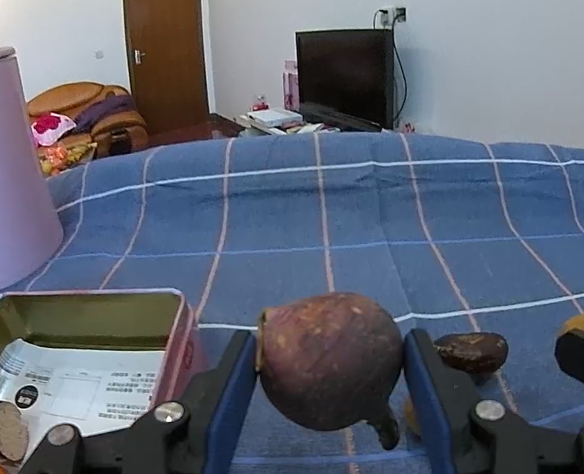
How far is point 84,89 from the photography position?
122.52 inches

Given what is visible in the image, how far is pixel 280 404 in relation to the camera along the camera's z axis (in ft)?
0.350

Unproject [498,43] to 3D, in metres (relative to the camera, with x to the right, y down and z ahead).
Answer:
(0.697, -0.683, 1.049)

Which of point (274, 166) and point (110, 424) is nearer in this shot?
point (110, 424)

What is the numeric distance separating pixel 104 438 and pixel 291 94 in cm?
236.8

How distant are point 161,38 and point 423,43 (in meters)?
3.246

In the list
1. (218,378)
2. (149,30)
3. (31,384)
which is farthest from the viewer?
(149,30)

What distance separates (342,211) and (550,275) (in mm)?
187

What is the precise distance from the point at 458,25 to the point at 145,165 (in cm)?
132.4

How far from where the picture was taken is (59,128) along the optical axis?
2698 mm

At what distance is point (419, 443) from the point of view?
0.152 m

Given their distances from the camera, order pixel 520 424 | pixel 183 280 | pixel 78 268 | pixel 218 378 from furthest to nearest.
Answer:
1. pixel 78 268
2. pixel 183 280
3. pixel 218 378
4. pixel 520 424

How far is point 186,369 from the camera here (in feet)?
0.551

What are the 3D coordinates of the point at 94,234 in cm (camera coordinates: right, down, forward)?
(-20.4, -0.3, 35.4)

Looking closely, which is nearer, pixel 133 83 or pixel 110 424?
pixel 110 424

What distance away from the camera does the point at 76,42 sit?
309.3cm

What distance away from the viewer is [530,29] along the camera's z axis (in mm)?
917

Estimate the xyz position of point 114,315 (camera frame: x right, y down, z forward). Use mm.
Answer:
(-106, 46, 205)

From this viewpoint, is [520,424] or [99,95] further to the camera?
[99,95]

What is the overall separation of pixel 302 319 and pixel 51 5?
14.397ft

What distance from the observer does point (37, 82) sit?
3.041 m

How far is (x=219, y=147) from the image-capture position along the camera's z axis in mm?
377
